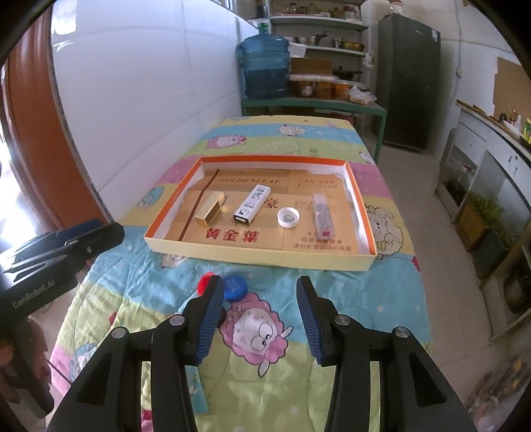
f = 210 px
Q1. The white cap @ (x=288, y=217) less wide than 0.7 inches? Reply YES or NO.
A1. NO.

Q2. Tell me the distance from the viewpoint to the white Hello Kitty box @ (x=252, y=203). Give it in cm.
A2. 30.6 centimeters.

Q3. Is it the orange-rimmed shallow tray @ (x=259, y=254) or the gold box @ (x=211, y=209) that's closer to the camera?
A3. The orange-rimmed shallow tray.

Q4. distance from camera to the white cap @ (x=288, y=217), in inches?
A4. 11.6 inches.

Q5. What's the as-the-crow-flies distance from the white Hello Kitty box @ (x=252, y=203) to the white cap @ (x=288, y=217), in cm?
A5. 5.7 centimeters.

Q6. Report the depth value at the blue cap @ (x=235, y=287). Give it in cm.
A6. 21.5 centimeters.

